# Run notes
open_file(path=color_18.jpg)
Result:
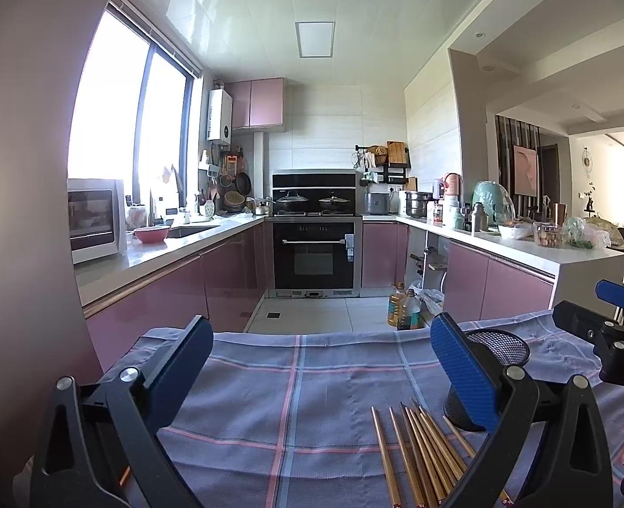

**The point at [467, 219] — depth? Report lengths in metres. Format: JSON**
{"answer_m": 1.39}

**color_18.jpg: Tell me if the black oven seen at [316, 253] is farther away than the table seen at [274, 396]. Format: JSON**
{"answer": true}

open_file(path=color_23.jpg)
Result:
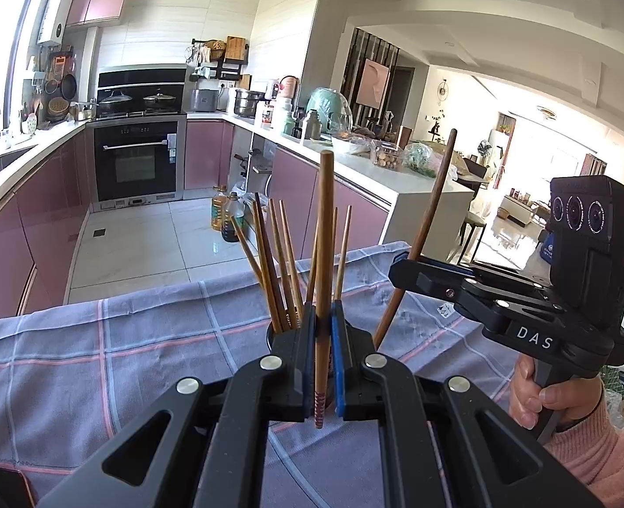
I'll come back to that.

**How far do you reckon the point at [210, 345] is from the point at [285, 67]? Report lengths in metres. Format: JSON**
{"answer_m": 2.01}

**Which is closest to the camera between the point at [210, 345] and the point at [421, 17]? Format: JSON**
{"answer": "point at [210, 345]"}

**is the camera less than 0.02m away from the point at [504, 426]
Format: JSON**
{"answer": false}

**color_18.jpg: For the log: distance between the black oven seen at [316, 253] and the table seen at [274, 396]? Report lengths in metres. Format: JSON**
{"answer_m": 2.16}

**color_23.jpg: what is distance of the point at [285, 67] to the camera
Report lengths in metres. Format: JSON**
{"answer_m": 1.65}

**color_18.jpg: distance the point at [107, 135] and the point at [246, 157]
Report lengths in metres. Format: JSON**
{"answer_m": 1.80}

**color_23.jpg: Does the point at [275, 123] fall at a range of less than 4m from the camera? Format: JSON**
{"answer": true}

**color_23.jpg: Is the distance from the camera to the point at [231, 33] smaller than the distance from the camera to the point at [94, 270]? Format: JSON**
{"answer": false}

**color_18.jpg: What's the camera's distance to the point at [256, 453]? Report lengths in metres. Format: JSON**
{"answer_m": 0.21}

